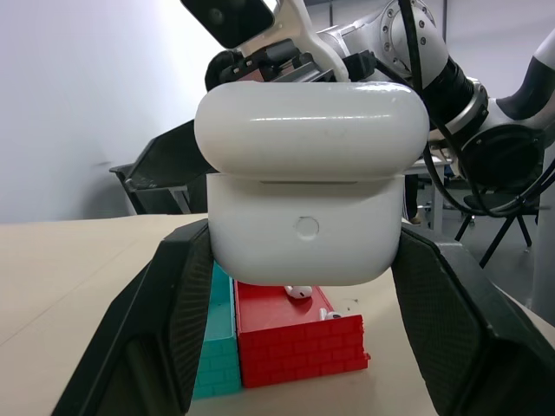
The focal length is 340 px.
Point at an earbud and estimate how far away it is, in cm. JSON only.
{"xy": [297, 292], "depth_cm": 31.2}
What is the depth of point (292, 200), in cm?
8.2
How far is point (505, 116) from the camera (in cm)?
28.5
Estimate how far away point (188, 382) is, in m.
0.07
